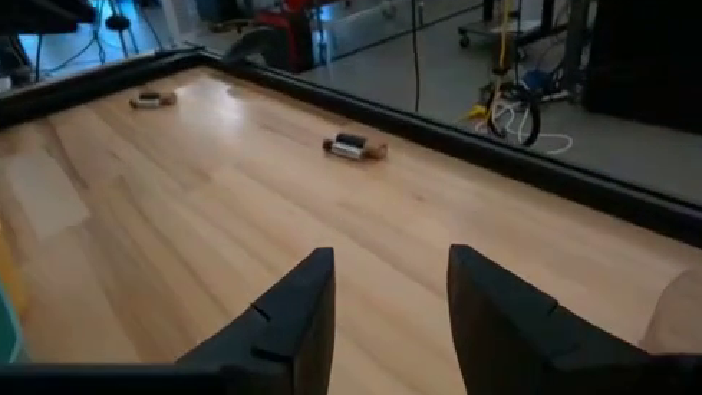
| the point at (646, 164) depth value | 70.4 inches |
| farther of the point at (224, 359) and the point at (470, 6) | the point at (470, 6) |
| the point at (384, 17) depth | 142.2 inches |
